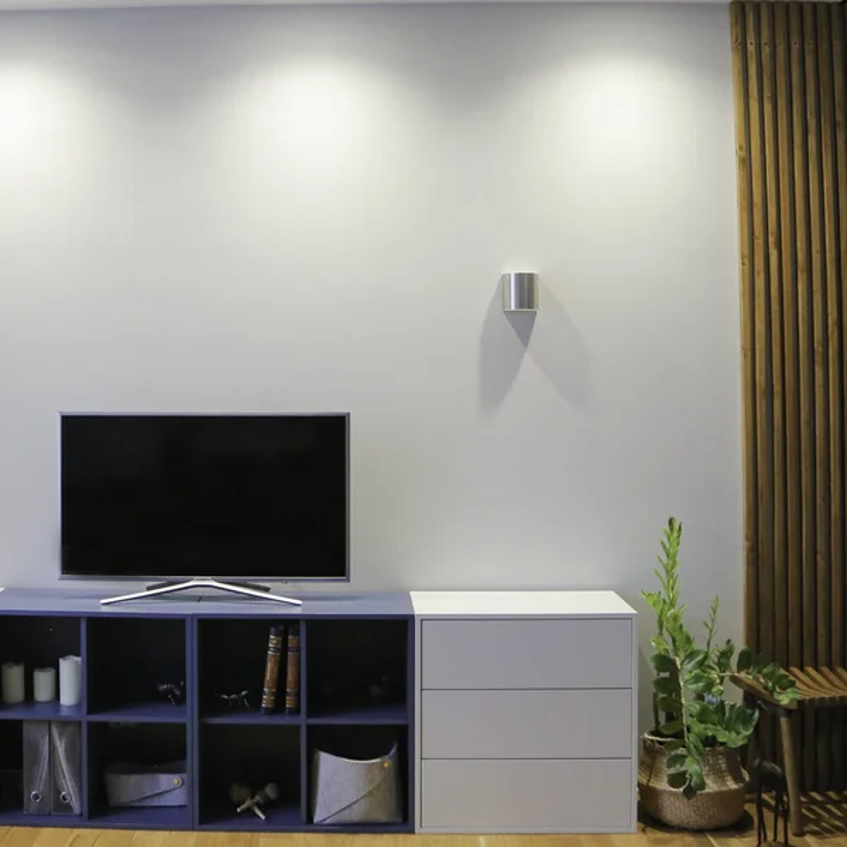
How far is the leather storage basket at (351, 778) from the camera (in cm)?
337.3
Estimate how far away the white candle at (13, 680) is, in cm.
355.1
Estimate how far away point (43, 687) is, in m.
3.543
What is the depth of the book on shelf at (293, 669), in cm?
342.8
